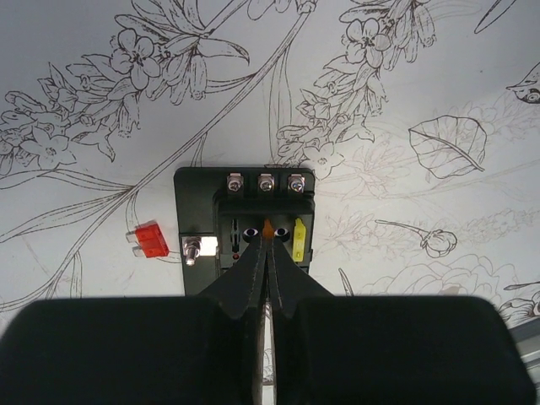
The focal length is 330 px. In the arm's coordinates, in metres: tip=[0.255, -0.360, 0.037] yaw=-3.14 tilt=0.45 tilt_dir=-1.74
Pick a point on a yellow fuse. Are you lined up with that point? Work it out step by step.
Yellow fuse: pixel (299, 239)
Spot straight below the gripper: (255, 230)
Error right in the picture ≈ 0.021 m
Error up in the picture ≈ -0.004 m
Picture right, in the arm's axes = (cos(yaw), sin(yaw)) = (cos(-3.14), sin(-3.14)) = (-1.000, -0.002)
Picture up, in the arm's axes = (-sin(yaw), cos(yaw)) = (0.002, -1.000)
Move = error right × picture right + error up × picture up = 0.021 × (-1.000, -0.002) + (-0.004) × (0.002, -1.000) = (-0.021, 0.004) m
Target = tip + move = (0.255, -0.360) + (-0.021, 0.004) = (0.234, -0.356) m
Length of the move = √((-0.021)² + 0.004²) = 0.021 m
Lined up (within 0.02 m)? 0.021 ≥ 0.02, so no
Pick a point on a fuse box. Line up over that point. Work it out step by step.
Fuse box: pixel (200, 197)
Spot straight below the gripper: (255, 230)
Error right in the picture ≈ -0.027 m
Error up in the picture ≈ 0.012 m
Picture right, in the arm's axes = (cos(yaw), sin(yaw)) = (cos(-3.14), sin(-3.14)) = (-1.000, -0.002)
Picture up, in the arm's axes = (-sin(yaw), cos(yaw)) = (0.002, -1.000)
Move = error right × picture right + error up × picture up = -0.027 × (-1.000, -0.002) + 0.012 × (0.002, -1.000) = (0.027, -0.012) m
Target = tip + move = (0.255, -0.360) + (0.027, -0.012) = (0.282, -0.372) m
Length of the move = √(0.027² + (-0.012)²) = 0.030 m
Lined up already (within 0.02 m)? 0.030 ≥ 0.02, so no
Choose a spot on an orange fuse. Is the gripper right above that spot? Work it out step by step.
Orange fuse: pixel (268, 229)
Spot straight below the gripper: (255, 230)
Error right in the picture ≈ 0.006 m
Error up in the picture ≈ 0.002 m
Picture right, in the arm's axes = (cos(yaw), sin(yaw)) = (cos(-3.14), sin(-3.14)) = (-1.000, -0.002)
Picture up, in the arm's axes = (-sin(yaw), cos(yaw)) = (0.002, -1.000)
Move = error right × picture right + error up × picture up = 0.006 × (-1.000, -0.002) + 0.002 × (0.002, -1.000) = (-0.006, -0.002) m
Target = tip + move = (0.255, -0.360) + (-0.006, -0.002) = (0.249, -0.362) m
Length of the move = √((-0.006)² + (-0.002)²) = 0.006 m
Lined up (within 0.02 m)? 0.006 < 0.02, so yes
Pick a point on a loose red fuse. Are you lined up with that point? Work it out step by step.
Loose red fuse: pixel (153, 240)
Spot straight below the gripper: (255, 230)
Error right in the picture ≈ -0.055 m
Error up in the picture ≈ -0.015 m
Picture right, in the arm's axes = (cos(yaw), sin(yaw)) = (cos(-3.14), sin(-3.14)) = (-1.000, -0.002)
Picture up, in the arm's axes = (-sin(yaw), cos(yaw)) = (0.002, -1.000)
Move = error right × picture right + error up × picture up = -0.055 × (-1.000, -0.002) + (-0.015) × (0.002, -1.000) = (0.055, 0.015) m
Target = tip + move = (0.255, -0.360) + (0.055, 0.015) = (0.310, -0.345) m
Length of the move = √(0.055² + 0.015²) = 0.057 m
Lined up (within 0.02 m)? 0.057 ≥ 0.02, so no
